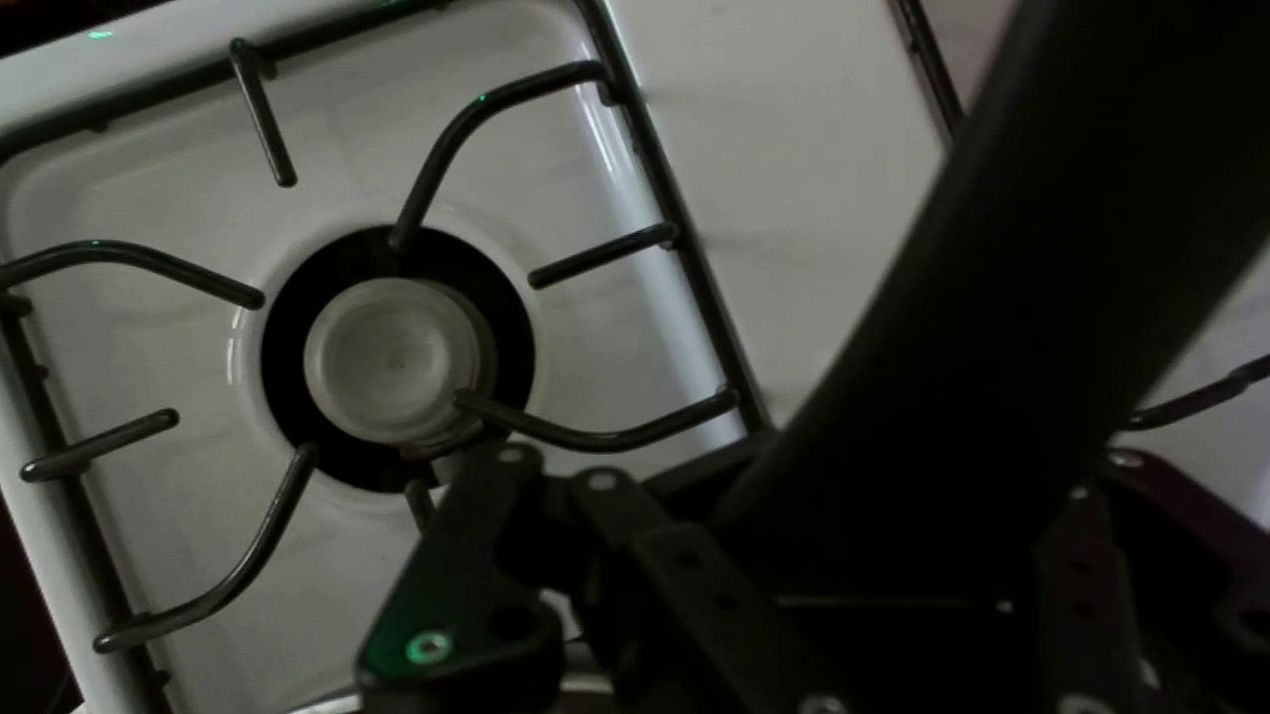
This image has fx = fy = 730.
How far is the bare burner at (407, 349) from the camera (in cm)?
26.4
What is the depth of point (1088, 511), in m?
0.105
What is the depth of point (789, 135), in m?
0.267
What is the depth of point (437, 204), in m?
0.279
